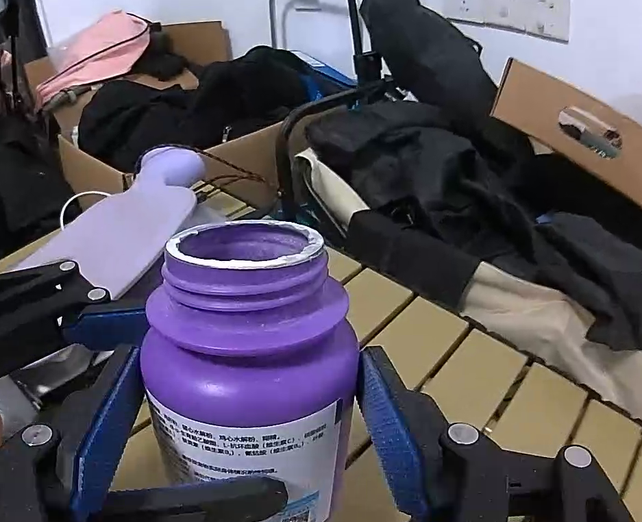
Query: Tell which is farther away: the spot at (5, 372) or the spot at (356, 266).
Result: the spot at (356, 266)
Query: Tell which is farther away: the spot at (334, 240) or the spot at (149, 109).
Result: the spot at (149, 109)
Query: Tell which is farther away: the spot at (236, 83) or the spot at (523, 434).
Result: the spot at (236, 83)
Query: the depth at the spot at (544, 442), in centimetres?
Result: about 23.8 cm
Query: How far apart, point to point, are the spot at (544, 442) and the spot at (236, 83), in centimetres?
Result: about 63.7 cm
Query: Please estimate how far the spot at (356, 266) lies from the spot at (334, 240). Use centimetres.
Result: about 11.8 cm
